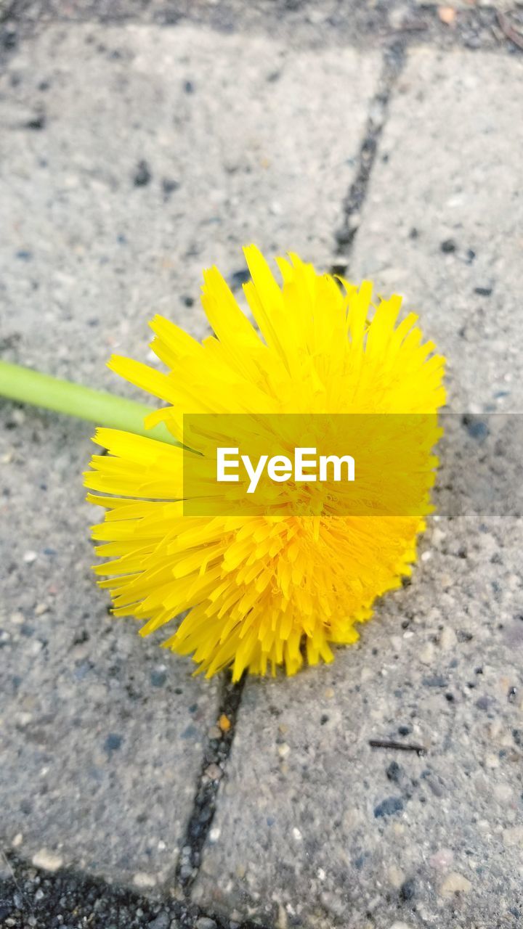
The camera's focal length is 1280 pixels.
Does the yellow flower at column 264, row 554 surpass 20 mm in width? -> Yes
Depth of the yellow flower at column 264, row 554 from the viewer? No need to be exact. -> The z-distance from the camera to the yellow flower at column 264, row 554 is 125 mm.
